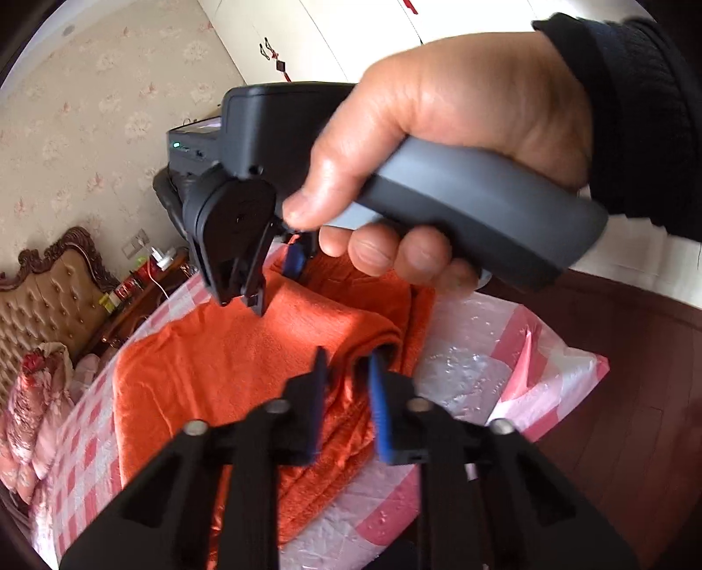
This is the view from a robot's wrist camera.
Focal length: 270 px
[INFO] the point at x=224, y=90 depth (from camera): 125.5 centimetres
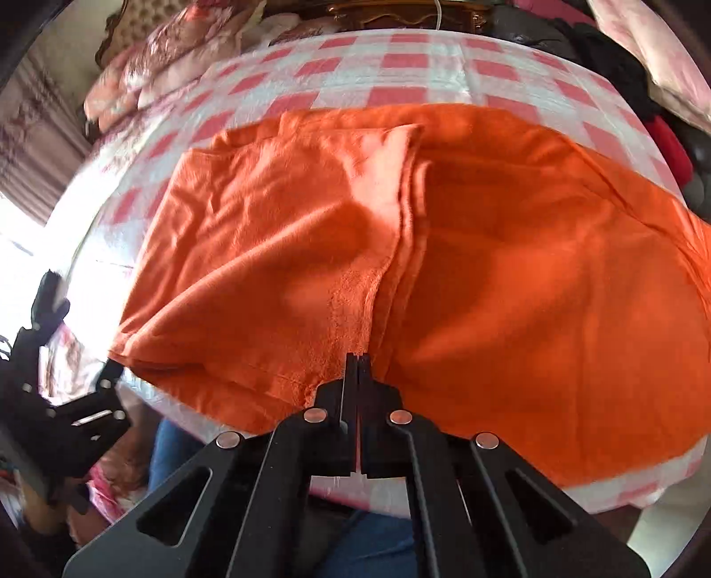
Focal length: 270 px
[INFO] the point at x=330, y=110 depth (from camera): 18.3 centimetres
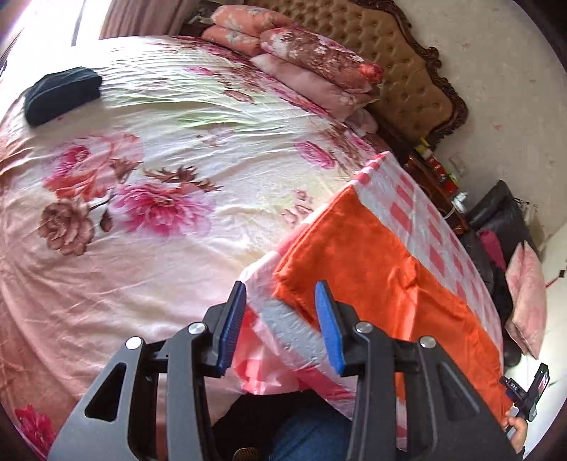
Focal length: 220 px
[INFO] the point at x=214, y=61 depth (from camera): 79.5 centimetres
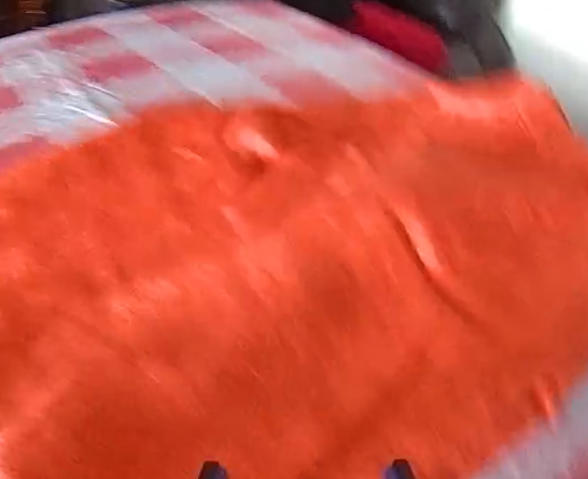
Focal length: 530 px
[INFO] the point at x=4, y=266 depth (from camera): 20.6 centimetres
